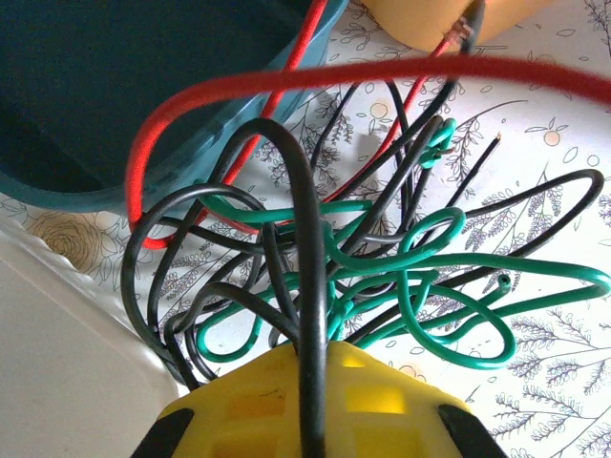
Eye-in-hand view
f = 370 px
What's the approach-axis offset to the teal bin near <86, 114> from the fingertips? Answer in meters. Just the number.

0.129

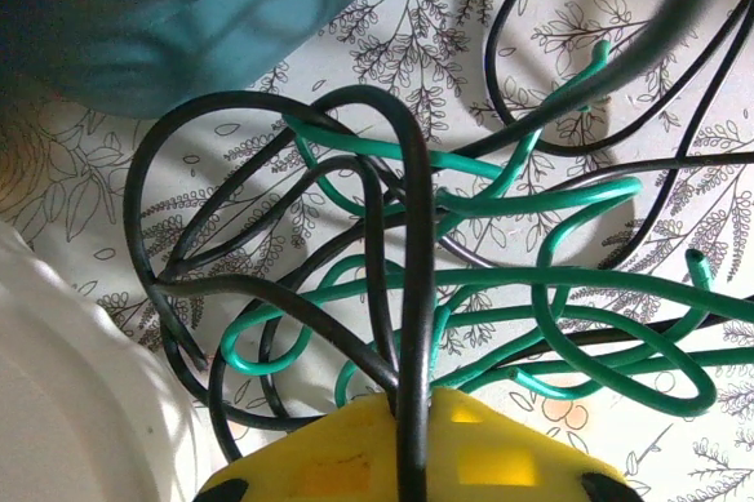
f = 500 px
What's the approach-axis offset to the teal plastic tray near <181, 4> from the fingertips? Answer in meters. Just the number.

0.028

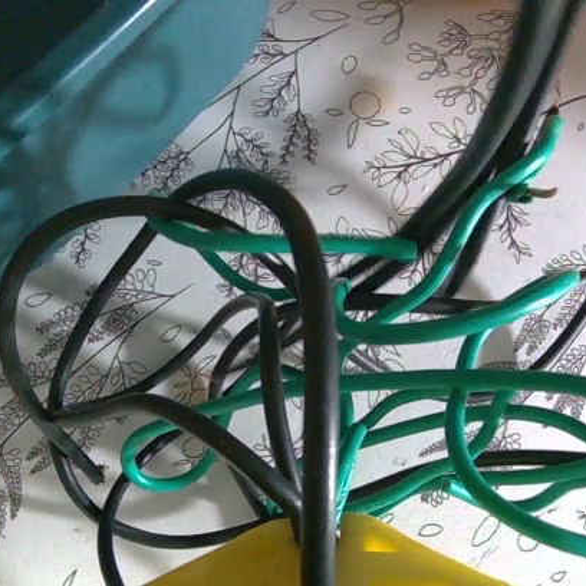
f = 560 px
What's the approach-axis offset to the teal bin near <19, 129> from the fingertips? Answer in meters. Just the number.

0.028

